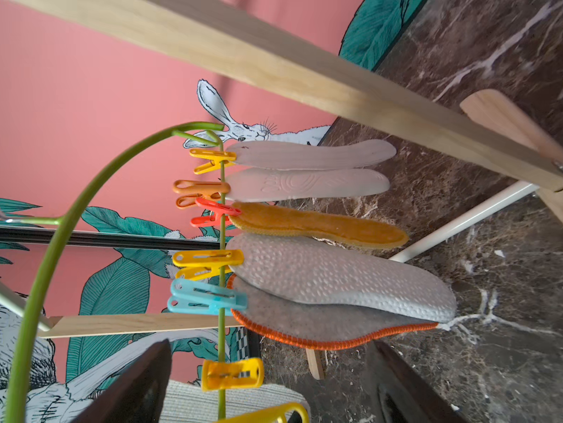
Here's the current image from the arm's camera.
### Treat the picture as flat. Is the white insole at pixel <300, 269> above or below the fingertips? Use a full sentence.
The white insole at pixel <300, 269> appears above the fingertips in the picture.

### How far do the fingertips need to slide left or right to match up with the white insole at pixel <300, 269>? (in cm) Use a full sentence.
To line the gripper up with the white insole at pixel <300, 269>, it needs to move 3.0 centimetres right.

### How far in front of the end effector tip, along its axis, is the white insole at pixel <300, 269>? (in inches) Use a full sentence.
Ignoring sideways offset, the white insole at pixel <300, 269> is ahead of the fingertips along the approach axis by 4.1 inches.

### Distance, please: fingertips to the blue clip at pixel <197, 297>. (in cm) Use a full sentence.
Right now, the blue clip at pixel <197, 297> is 8.2 centimetres from the gripper tips.

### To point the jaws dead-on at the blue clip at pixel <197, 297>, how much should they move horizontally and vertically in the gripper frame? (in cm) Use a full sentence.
To line the gripper up with the blue clip at pixel <197, 297> in its own frame, it should move 4.8 centimetres left and 3.0 centimetres down.

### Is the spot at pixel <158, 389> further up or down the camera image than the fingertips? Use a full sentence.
In the camera image, the spot at pixel <158, 389> appears further down.

